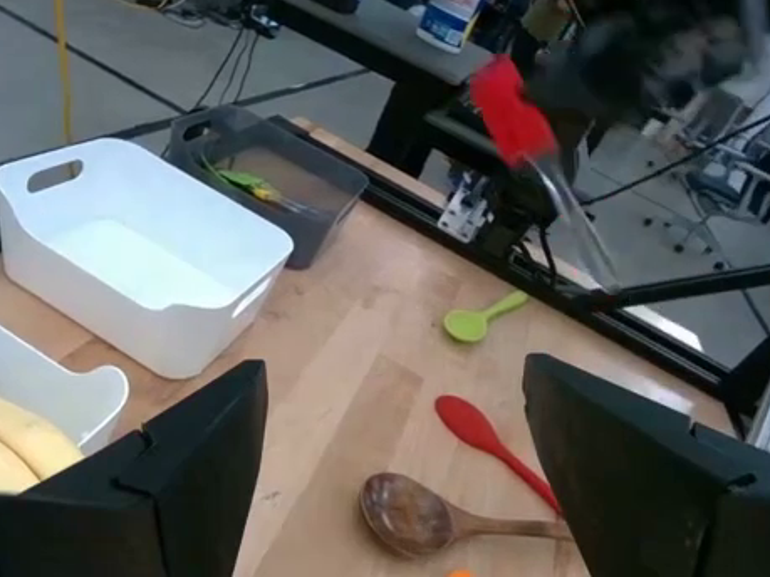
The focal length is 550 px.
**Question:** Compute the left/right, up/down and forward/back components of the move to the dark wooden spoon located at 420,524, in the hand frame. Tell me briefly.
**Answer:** It needs 1.6 inches right, 8.4 inches down and 7.1 inches forward.

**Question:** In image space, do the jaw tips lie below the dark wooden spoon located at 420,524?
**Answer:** No.

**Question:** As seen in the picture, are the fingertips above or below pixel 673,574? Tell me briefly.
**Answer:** In the picture, the fingertips are above pixel 673,574.

